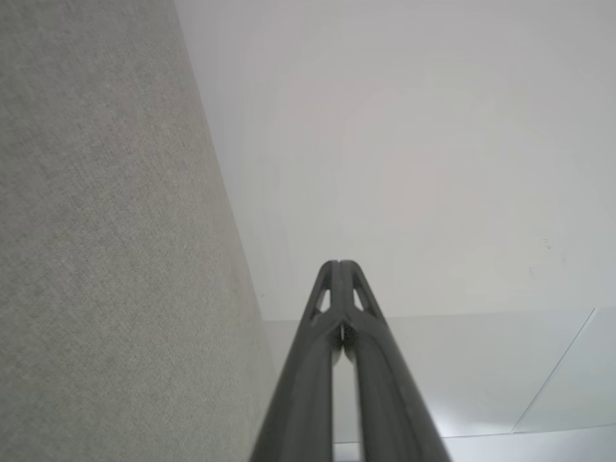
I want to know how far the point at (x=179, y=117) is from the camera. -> 29.7 cm.
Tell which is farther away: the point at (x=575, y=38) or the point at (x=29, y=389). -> The point at (x=575, y=38).
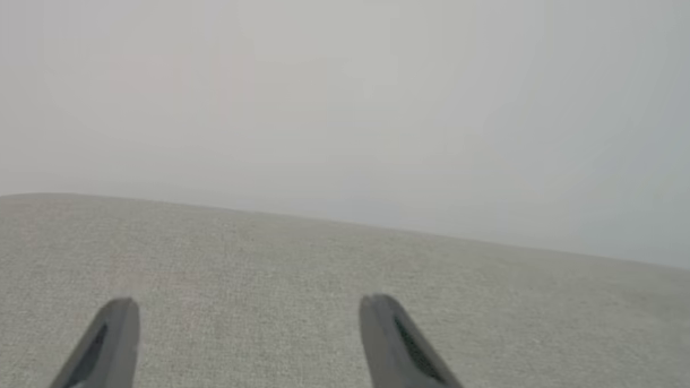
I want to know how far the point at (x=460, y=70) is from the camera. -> 63.8 cm.
